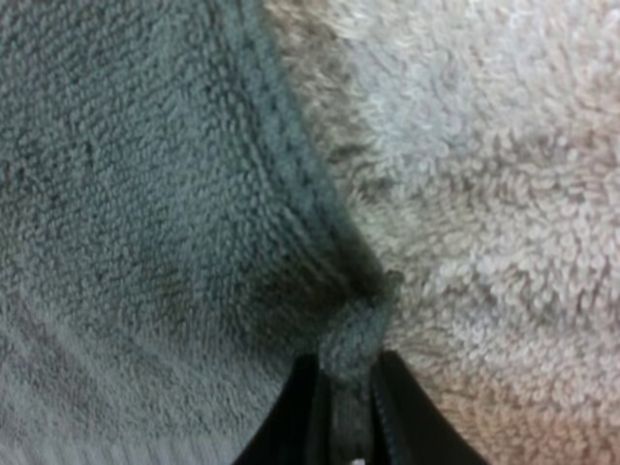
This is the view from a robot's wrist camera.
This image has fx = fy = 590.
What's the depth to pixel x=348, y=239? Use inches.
4.4 inches.
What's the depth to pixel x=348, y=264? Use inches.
4.5 inches.
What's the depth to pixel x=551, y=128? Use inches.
3.4 inches.
